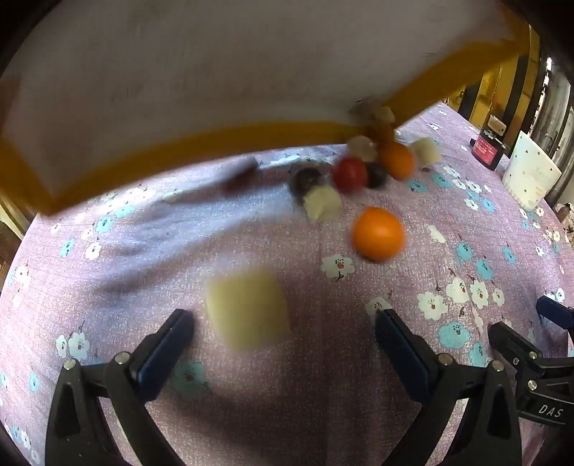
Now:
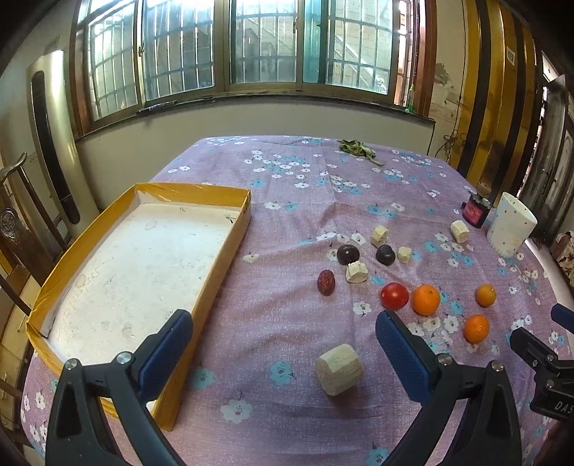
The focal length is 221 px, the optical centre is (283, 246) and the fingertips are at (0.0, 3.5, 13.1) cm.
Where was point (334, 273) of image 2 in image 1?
[292, 211]
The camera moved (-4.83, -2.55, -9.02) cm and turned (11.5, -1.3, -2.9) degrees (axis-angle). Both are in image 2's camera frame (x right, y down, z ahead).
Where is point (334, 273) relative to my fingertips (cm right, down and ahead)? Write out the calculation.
Same point in image 1: (292, 211)
Lens distortion: small
Corrected for the turn = (292, 211) rotated by (-11.5, 1.3, 2.9) degrees = (298, 256)
Parallax in x = 298 - 334 = -36 px
Pixels from centre = 298 - 283 = 15 px
Depth = (focal length × move right - pixels from centre × move ahead) / parallax = (221 × (-4.83) - 15 × (-9.02)) / (-36) = (-1067.43 - (-135.3)) / (-36) = -932.13 / (-36) = 25.9 cm
Right of the camera ≈ 6.2 cm
Down from the camera ≈ 3.2 cm
Offset = (right, down, depth) - fingertips = (6.2, 3.2, 25.9) - (0.0, 3.5, 13.1) = (6.2, -0.3, 12.8) cm
Would the fingertips close on that exact spot? no
